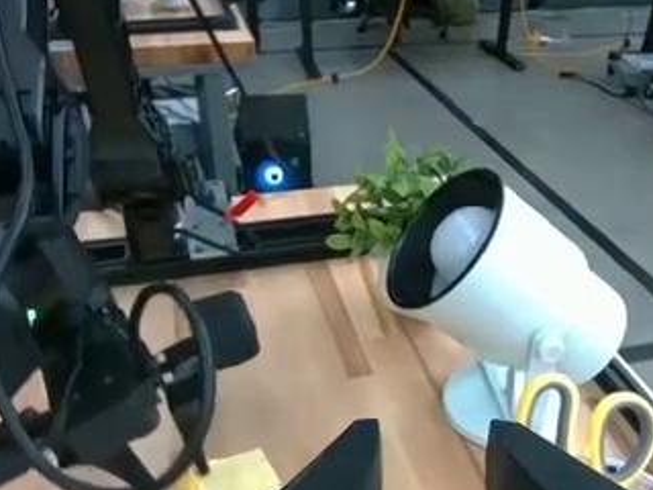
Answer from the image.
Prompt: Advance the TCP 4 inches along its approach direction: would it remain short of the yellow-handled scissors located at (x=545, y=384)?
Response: yes

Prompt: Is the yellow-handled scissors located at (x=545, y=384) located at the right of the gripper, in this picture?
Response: yes

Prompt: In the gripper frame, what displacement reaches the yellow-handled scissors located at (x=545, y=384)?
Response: right by 2.8 inches, down by 3.4 inches, forward by 8.4 inches

